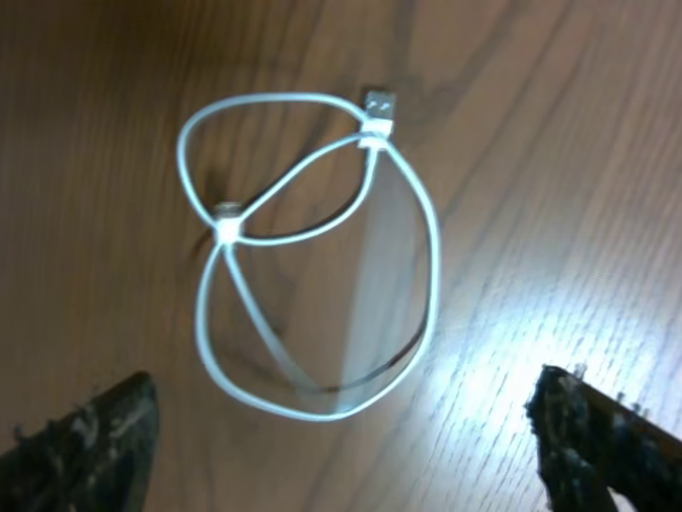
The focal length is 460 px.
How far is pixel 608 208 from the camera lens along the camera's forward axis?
9.02 inches

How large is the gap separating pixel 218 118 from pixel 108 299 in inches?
4.48

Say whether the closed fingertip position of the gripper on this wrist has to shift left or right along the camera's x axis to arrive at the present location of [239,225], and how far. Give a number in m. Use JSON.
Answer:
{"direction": "left", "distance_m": 0.051}

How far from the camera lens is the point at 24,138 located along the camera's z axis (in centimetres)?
23.0

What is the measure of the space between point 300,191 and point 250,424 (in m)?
0.14

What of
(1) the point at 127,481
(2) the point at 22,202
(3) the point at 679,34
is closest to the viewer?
(1) the point at 127,481

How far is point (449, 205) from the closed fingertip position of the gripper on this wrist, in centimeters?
15.8

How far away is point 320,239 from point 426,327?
7.3cm

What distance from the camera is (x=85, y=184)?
0.767 feet

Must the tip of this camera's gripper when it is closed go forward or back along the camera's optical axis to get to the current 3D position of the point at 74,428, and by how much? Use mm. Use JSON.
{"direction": "back", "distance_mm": 23}

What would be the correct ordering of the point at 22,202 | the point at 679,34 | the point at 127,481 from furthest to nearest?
the point at 22,202 > the point at 679,34 > the point at 127,481

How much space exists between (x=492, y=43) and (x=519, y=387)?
0.579 feet

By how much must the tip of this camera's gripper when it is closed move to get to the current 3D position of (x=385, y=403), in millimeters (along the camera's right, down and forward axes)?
(26, 47, 160)

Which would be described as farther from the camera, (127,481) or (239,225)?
(239,225)

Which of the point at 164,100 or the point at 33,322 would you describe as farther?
the point at 33,322

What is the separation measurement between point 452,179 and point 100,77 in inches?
7.08

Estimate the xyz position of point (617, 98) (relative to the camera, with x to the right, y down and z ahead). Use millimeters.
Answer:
(131, -75, 218)

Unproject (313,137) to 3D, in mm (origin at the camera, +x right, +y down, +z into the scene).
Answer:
(-14, -58, 226)

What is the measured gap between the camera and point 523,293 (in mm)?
240

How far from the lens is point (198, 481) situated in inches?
10.63

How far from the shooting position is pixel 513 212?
231 millimetres

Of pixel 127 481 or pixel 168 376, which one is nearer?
pixel 127 481

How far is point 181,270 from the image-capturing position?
0.24 m

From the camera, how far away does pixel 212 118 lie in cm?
22.5

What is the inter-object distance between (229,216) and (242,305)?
48mm

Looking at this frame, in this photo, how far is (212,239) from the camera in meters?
0.24

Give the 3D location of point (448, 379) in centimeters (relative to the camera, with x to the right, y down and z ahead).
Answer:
(5.8, 6.7, 25.1)
